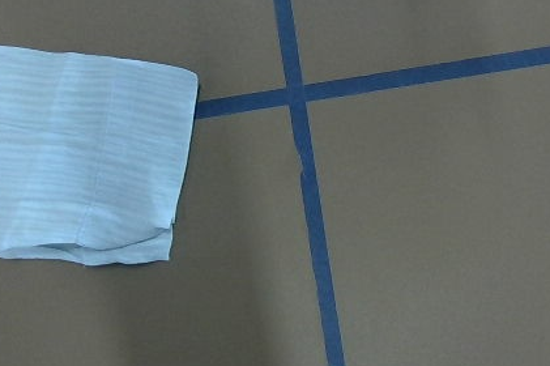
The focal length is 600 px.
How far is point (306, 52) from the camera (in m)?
0.351
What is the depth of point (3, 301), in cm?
35.6
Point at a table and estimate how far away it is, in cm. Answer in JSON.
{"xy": [115, 364], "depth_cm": 35.6}
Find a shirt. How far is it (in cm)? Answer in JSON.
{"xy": [34, 154], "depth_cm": 35.2}
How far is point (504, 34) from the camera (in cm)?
35.0
